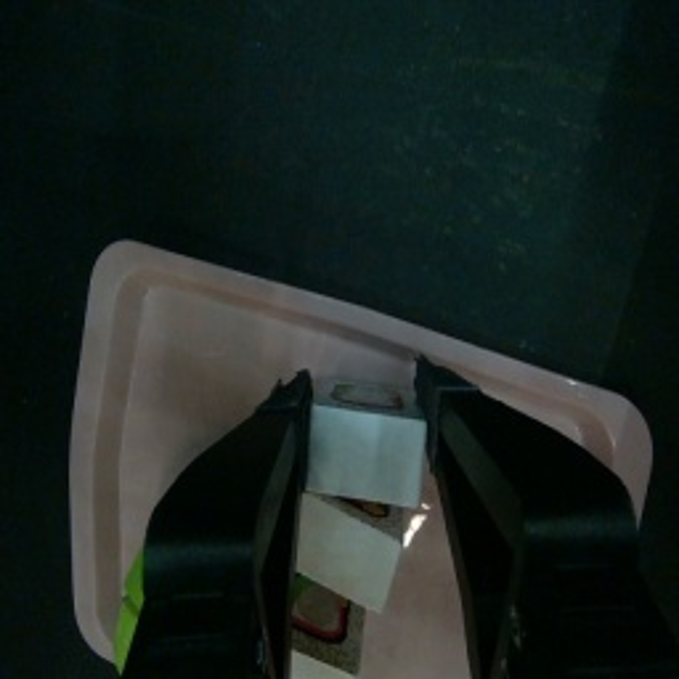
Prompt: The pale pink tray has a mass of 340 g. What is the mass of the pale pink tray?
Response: The mass of the pale pink tray is 340 g.

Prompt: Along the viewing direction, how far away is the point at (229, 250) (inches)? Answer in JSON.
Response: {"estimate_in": 7.5}

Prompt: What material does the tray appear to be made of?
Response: The tray appears to be made of plastic.

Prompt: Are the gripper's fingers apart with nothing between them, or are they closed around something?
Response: The fingers appear to be closed around a white-sided block.

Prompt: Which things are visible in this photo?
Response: The photo shows a pale pink tray on a dark surface, several white-sided blocks, a bright green object and two black gripper fingers.

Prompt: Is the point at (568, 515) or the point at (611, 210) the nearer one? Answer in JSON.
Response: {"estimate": "point at (568, 515)"}

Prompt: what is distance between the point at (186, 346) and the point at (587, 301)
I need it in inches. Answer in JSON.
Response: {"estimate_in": 6.9}

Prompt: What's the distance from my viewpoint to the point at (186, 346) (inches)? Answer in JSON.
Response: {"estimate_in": 7.7}

